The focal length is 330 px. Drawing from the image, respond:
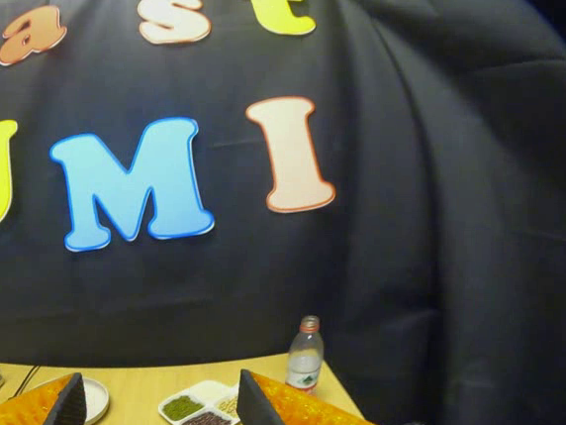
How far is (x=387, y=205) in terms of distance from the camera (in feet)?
2.597

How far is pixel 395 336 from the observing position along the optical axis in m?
0.806

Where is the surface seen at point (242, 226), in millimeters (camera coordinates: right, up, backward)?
(-91, -36, -725)

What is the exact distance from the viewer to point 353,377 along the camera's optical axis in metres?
0.803

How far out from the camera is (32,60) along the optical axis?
557 millimetres

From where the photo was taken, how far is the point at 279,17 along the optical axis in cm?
76.2

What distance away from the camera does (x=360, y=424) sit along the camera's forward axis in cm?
9.3

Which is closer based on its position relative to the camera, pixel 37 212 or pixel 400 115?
pixel 37 212

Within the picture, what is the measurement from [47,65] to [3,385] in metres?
0.957

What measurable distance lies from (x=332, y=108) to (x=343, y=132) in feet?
0.239

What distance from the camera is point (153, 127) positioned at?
660 millimetres

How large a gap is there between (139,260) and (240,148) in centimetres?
37.7

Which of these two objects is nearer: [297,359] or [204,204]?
[297,359]

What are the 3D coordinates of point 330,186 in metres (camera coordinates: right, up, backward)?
(0.119, 0.071, -0.784)

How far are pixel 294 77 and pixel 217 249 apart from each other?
525mm

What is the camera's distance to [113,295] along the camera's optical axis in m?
0.637

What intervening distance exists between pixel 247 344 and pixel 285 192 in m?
0.430

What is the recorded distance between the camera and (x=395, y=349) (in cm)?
80.7

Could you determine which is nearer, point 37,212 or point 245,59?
point 37,212

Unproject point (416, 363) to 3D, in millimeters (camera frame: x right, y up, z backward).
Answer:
(453, -471, -818)

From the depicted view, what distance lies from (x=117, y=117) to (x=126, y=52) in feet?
0.691
